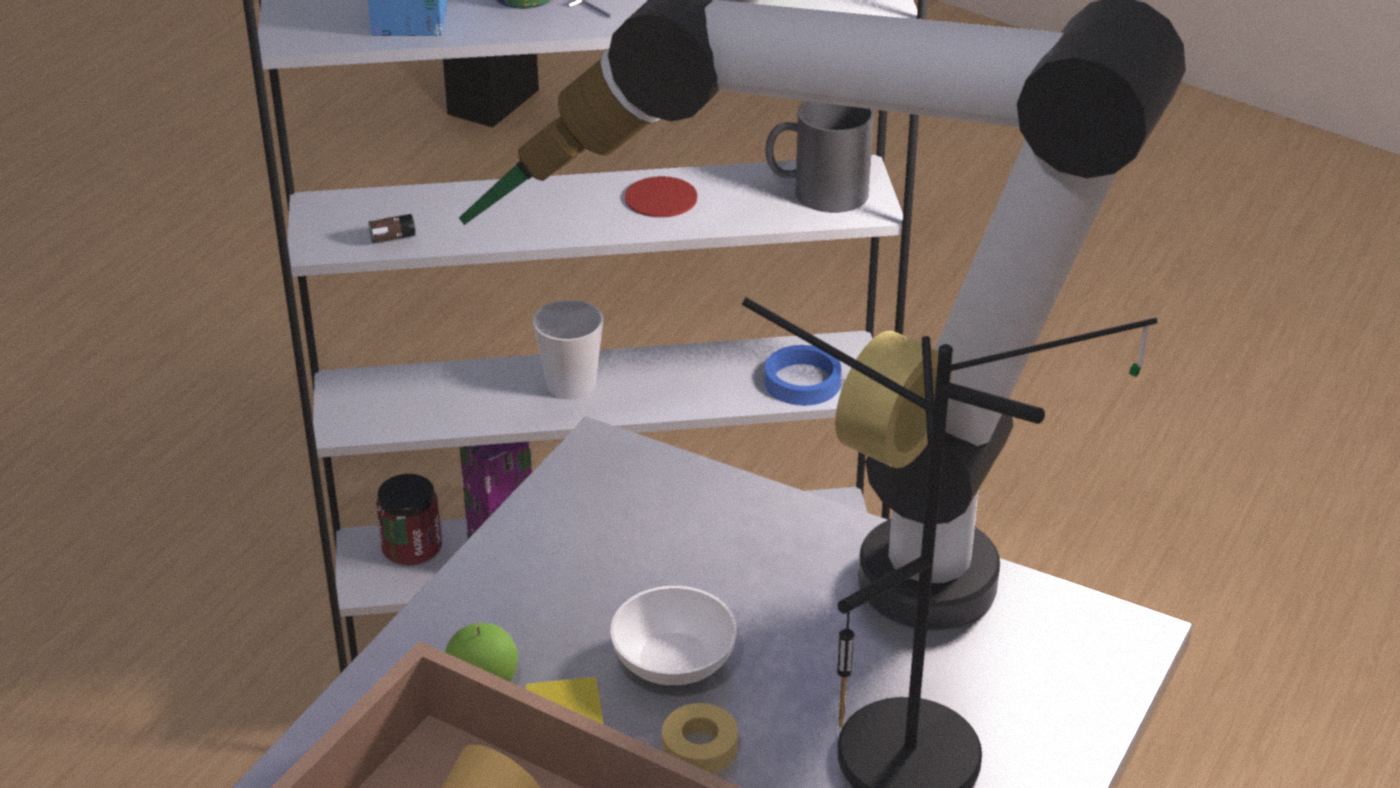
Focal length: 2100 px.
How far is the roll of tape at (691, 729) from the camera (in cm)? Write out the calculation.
Real size ≈ 6.9 cm
Endpoints: (666, 718), (736, 750)
Size in pixels = √((736 − 666)² + (750 − 718)²) = 77 px
Distance = focal length × real size / size in pixels = 2100 × 6.9 / 77 = 188.2 cm
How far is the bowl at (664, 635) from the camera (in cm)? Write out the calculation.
Real size ≈ 11.3 cm
Endpoints: (611, 635), (735, 635)
Size in pixels = 735 − 611 = 124 px
Distance = focal length × real size / size in pixels = 2100 × 11.3 / 124 = 191.4 cm
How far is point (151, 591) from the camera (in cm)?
312.4
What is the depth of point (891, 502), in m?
1.884
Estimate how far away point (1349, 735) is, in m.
2.896
